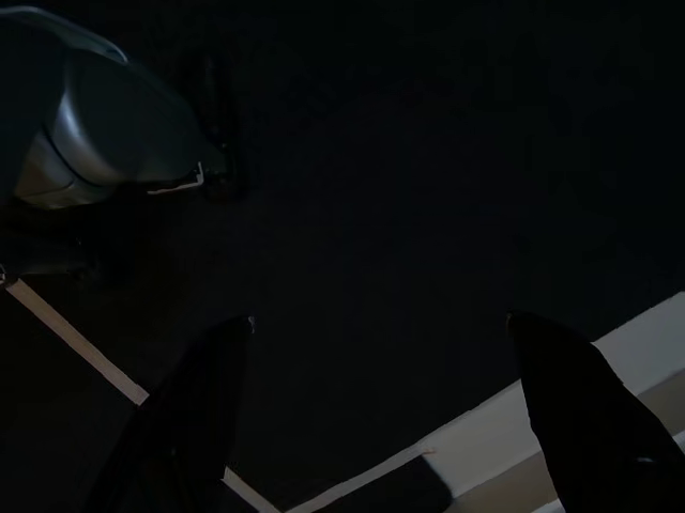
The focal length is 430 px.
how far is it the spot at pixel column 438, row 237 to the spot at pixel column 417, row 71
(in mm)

approx. 236 mm

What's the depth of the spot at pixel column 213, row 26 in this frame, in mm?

approx. 545 mm

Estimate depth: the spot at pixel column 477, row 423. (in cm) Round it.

approx. 75 cm

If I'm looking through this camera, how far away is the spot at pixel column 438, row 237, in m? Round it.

approx. 0.64 m

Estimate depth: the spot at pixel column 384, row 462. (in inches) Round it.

approx. 30 in

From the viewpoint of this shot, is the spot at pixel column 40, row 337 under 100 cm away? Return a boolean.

true

